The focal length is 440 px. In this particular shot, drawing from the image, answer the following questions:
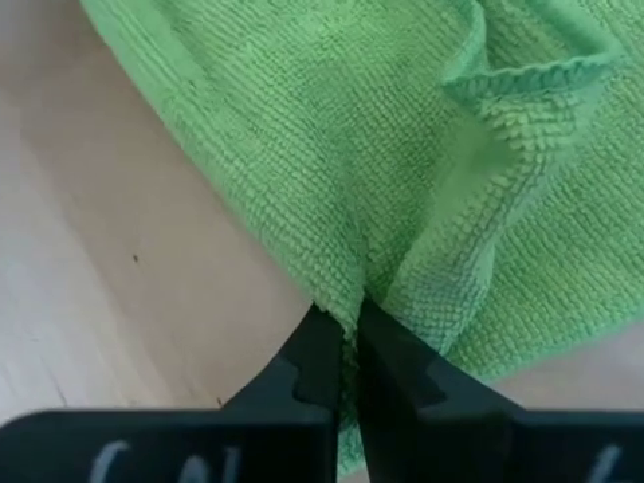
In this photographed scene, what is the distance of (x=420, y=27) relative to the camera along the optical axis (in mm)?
114

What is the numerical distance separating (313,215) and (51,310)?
0.267ft

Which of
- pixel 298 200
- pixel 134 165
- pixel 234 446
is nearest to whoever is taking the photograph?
pixel 234 446

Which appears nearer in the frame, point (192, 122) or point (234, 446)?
point (234, 446)

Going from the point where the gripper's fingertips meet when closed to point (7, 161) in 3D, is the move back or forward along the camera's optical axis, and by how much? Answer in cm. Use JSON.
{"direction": "forward", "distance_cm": 2.2}

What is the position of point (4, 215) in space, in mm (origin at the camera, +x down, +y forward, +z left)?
(-8, 128, 96)

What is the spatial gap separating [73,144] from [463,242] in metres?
0.12

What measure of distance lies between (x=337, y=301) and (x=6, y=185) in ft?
0.36

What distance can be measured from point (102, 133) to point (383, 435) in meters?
0.11

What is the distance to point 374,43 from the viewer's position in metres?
0.12

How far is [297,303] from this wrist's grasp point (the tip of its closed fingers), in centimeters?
1.5

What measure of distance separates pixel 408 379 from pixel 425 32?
0.296 feet

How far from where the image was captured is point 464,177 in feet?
0.33

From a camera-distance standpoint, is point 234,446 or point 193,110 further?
point 193,110

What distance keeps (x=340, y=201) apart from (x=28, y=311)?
0.10m

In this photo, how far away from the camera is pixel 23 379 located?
11.9 centimetres

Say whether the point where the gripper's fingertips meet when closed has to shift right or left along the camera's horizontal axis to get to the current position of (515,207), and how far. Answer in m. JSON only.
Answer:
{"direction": "right", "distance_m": 0.034}

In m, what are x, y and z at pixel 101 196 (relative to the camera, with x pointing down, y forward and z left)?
(-0.013, 0.125, 0.064)

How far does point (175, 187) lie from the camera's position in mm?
123

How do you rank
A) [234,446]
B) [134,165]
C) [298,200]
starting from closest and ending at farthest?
[234,446]
[298,200]
[134,165]

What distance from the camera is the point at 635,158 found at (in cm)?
10.7

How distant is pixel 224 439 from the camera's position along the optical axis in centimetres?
3.6

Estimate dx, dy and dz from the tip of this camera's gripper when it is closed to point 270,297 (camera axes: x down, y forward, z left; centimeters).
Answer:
(-0.4, 0.5, 2.1)

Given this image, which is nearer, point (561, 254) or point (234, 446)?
point (234, 446)

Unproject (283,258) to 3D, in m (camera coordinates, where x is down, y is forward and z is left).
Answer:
(0.004, 0.102, 0.009)

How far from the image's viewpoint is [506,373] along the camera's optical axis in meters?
0.10

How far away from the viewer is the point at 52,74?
13.5cm
